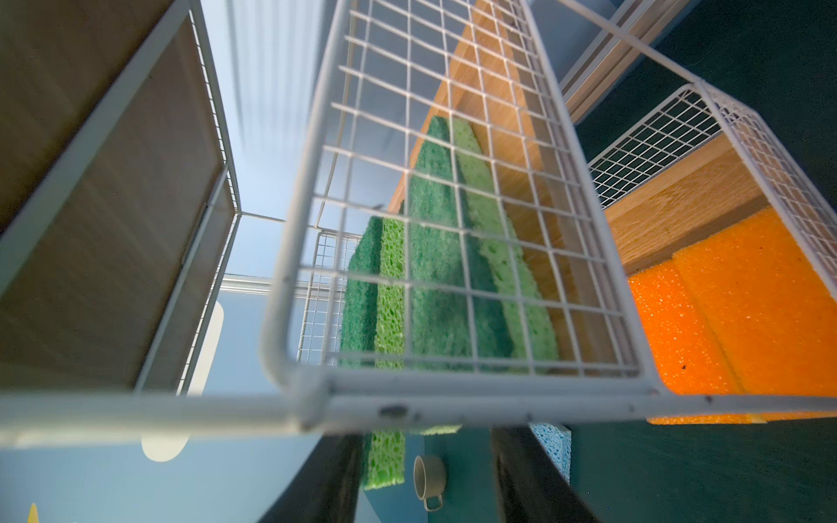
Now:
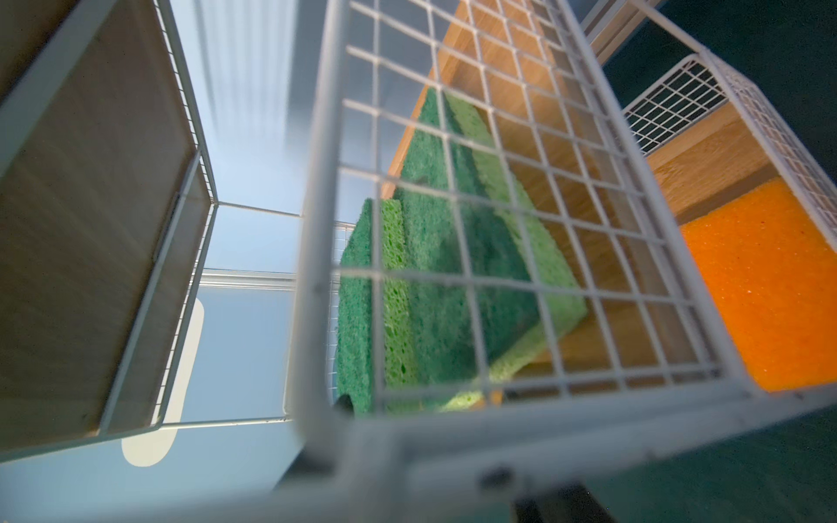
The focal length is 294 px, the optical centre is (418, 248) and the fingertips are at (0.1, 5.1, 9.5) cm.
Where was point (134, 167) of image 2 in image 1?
[170, 182]
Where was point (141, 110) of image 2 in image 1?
[179, 133]
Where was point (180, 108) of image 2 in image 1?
[212, 129]
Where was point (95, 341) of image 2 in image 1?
[129, 331]
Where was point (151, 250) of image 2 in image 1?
[180, 254]
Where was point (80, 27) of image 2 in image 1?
[137, 71]
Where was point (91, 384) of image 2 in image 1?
[124, 369]
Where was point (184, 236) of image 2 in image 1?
[209, 243]
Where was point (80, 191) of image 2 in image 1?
[126, 203]
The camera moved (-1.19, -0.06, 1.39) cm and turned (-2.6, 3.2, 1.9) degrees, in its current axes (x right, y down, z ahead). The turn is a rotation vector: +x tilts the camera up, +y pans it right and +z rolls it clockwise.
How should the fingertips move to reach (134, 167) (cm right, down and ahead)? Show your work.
In image 1: (170, 182)
Lens distortion: small
Without the rotation = (170, 182) rotated by (2.6, -3.2, -1.9) degrees = (135, 173)
Shift in y = 173 - 167 = 6 px, too small to triangulate
Depth by eye ~ 16.4 cm
Right of the camera ~ -16.0 cm
Down from the camera ~ -4.2 cm
From the fingertips = (right, down, depth) - fingertips = (-16.0, -4.2, 16.4) - (0.1, 5.1, 9.5) = (-16.1, -9.3, 6.9) cm
Between the fingers? no
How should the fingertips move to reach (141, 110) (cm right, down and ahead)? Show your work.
In image 1: (179, 133)
Lens distortion: small
Without the rotation = (179, 133) rotated by (2.6, -3.2, -1.9) degrees = (141, 120)
Shift in y = 120 - 110 = 10 px
Pixels from centre = 120 - 248 = -128 px
Depth = (focal length * move down - pixels from centre * move ahead) / shift = (294 * (-0.06) - (-128) * 1.39) / 10 = (-17.64 - (-177.92)) / 10 = 160.28 / 10 = 16.0 cm
Right of the camera ~ -15.2 cm
Down from the camera ~ -7.0 cm
From the fingertips = (right, down, depth) - fingertips = (-15.2, -7.0, 16.0) - (0.1, 5.1, 9.5) = (-15.3, -12.1, 6.5) cm
Between the fingers? no
